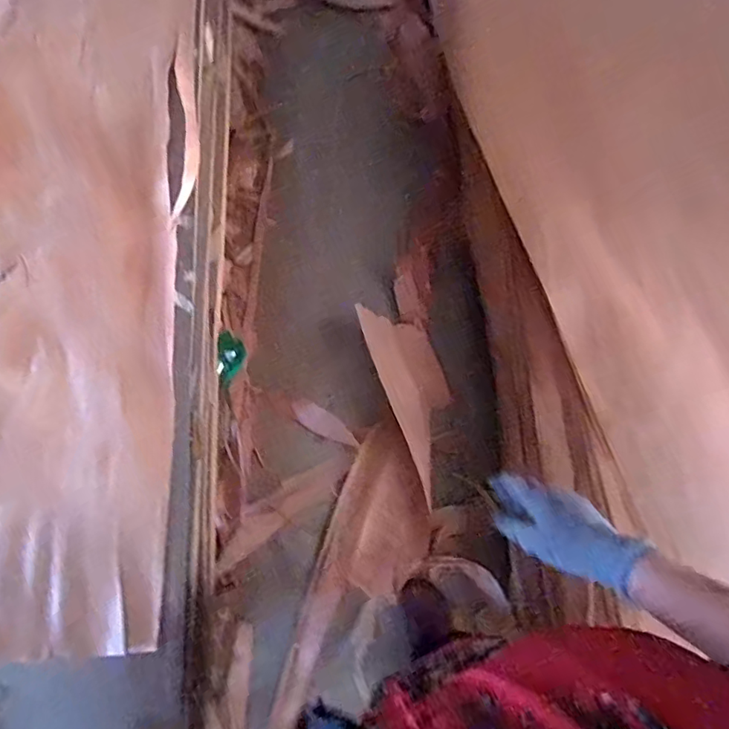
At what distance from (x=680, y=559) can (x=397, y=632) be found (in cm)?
57.1

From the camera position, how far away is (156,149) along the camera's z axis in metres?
0.699

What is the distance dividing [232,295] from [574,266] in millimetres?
848

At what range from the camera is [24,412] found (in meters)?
0.556

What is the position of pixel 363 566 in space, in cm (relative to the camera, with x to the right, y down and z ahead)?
(-0.7, 44.9, 124.4)

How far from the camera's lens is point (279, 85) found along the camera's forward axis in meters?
1.770

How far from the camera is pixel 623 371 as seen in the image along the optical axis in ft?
3.521

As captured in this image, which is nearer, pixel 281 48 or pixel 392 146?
pixel 392 146

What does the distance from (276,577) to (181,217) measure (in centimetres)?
88.2

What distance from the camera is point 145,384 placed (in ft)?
1.929

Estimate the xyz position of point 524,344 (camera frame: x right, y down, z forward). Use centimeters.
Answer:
(33.0, -4.4, 117.0)

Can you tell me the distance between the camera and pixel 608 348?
108.3 centimetres

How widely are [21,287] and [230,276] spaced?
0.884 m

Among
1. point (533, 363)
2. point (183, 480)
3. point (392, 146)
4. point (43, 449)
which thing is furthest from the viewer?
point (392, 146)

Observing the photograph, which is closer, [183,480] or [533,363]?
[183,480]

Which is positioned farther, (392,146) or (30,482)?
(392,146)

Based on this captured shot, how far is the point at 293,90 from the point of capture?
178.2 centimetres

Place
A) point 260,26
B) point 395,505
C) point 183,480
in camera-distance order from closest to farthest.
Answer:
point 183,480, point 395,505, point 260,26

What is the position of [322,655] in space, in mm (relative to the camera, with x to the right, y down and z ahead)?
(-92, 619, 1192)

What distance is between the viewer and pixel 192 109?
0.721m

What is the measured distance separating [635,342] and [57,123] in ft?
3.416

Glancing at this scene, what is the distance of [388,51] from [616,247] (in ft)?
3.331

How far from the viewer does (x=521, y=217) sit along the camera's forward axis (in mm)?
1189
